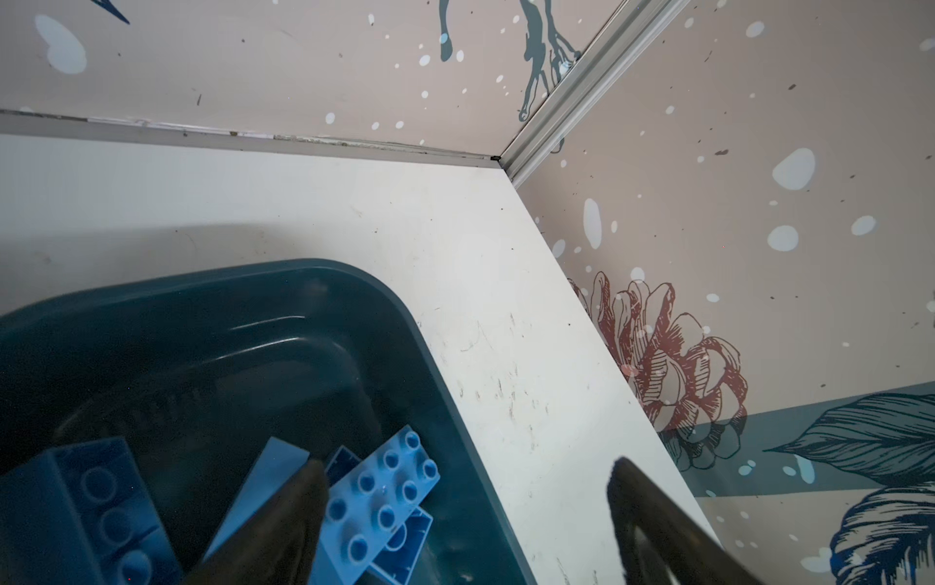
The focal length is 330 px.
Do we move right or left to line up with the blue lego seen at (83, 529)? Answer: left
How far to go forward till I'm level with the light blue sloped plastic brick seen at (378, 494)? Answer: 3.2 cm
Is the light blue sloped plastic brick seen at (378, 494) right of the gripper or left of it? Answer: left
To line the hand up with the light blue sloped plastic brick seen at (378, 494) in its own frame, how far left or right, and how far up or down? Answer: left 3.9 cm, down 5.8 cm
